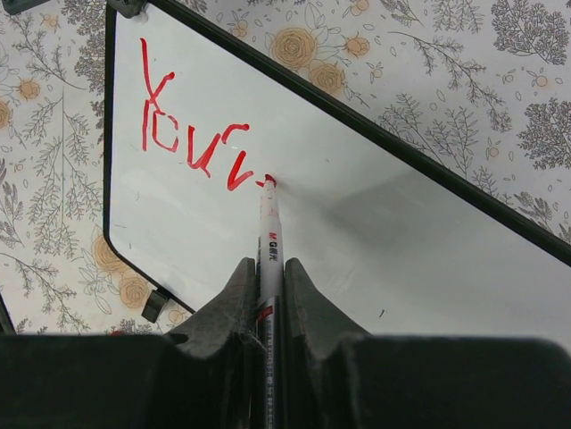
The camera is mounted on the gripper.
depth gap pixel <93, 22> vs pixel <379, 306> ... 6 inches
farther from lens, pixel <259, 296> or pixel <360, 130> ... pixel <360, 130>
true distance pixel <360, 130> to pixel <514, 326> ... 4 inches
depth at pixel <514, 326> ... 7 inches
pixel <494, 114> depth value ... 13 inches
